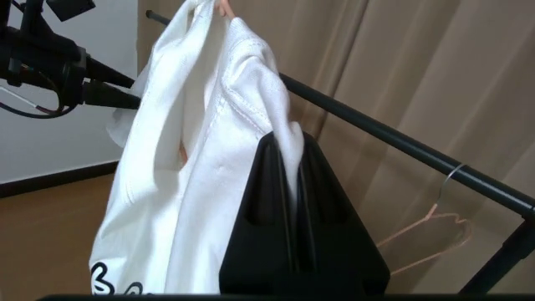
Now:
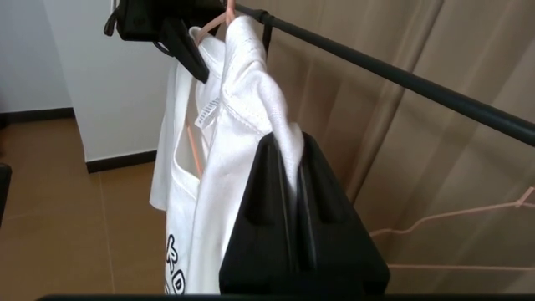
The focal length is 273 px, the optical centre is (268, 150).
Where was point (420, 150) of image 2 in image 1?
[344, 165]
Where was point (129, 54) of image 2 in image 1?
hidden
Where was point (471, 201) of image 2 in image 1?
[387, 210]
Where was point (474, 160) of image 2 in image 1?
[388, 173]
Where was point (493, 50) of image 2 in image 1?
[398, 79]
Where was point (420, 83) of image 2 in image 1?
[344, 108]
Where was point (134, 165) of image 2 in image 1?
[36, 187]
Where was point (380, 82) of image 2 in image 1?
[307, 101]
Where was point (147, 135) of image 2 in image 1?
[54, 151]
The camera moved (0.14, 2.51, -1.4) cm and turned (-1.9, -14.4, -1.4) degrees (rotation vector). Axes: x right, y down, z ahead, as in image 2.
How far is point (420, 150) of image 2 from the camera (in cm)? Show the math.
In image 1: (344, 165)
Lens distortion: small
Corrected for the turn = (344, 165) rotated by (1.9, 14.4, 1.4) degrees = (425, 160)
Disparity in y = 160 − 150 = 10 px
Pixels from centre = 160 − 150 = 10 px
Depth = (focal length × move down − pixels from centre × move ahead) ÷ disparity = (273 × 2.51 − 10 × (-1.4)) ÷ 10 = (685.23 − (-14)) ÷ 10 = 699.23 ÷ 10 = 69.9 cm
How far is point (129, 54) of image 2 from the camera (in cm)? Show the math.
In image 1: hidden, so can't triangulate
Depth by eye ≈ 147.8 cm
